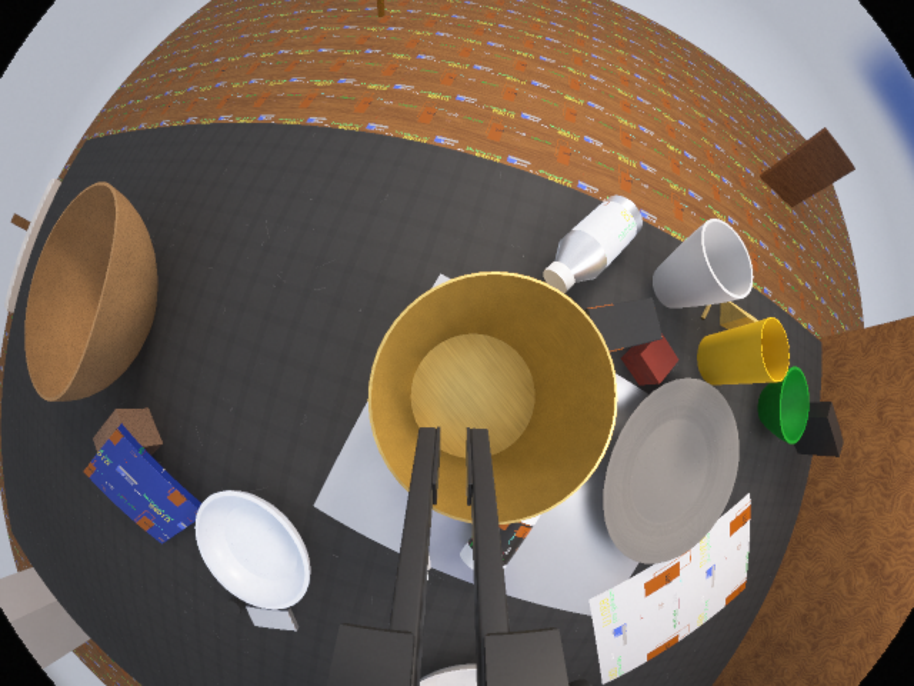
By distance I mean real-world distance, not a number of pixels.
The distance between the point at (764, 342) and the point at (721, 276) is 4.0 inches.
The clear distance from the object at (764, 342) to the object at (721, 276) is 1.5 inches.
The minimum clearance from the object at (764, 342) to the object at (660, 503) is 0.4 inches.
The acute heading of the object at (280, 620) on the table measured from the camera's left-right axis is 10°.
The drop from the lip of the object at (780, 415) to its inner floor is 2.0 inches.
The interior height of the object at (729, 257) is 4.0 inches.
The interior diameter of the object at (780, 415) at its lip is 4.0 inches.
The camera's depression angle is 81°.
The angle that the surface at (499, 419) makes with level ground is 0°.
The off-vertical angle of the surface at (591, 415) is 3°.
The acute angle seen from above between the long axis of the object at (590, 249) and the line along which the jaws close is 44°.
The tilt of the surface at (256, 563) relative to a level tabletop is 0°.
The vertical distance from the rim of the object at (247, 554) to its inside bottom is 1.1 inches.
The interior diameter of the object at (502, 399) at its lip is 5.8 inches.
